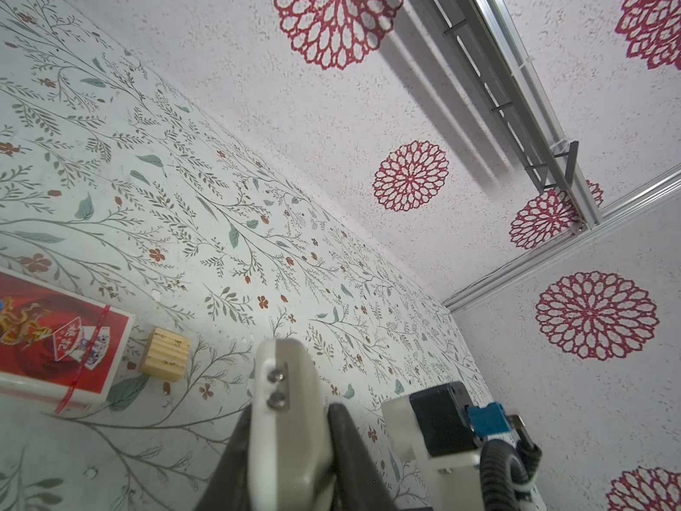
The camera is separated from point column 16, row 173 by 19.4cm.
Of the remote control at pixel column 289, row 446 and point column 243, row 51, the one sitting further away is point column 243, row 51.
The depth of point column 62, row 124 is 25.0cm.
Between point column 611, row 221 and point column 48, row 397, the one that lies farther from the camera is point column 611, row 221.
Between point column 174, row 470 and point column 85, row 479, the one closer to the camera is point column 85, row 479.
Straight-line distance, point column 243, row 51 to the remote control at pixel column 289, row 446: 58.0cm.
